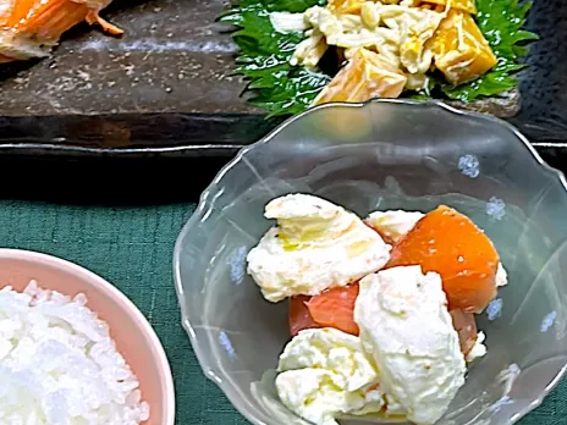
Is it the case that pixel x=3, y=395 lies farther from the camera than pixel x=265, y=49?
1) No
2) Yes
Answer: 1
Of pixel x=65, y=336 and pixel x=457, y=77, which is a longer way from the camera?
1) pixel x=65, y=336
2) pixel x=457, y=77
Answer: 2
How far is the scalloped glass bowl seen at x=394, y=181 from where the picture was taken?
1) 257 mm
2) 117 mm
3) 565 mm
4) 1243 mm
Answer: 3
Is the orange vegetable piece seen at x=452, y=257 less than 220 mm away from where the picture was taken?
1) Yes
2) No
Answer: 2
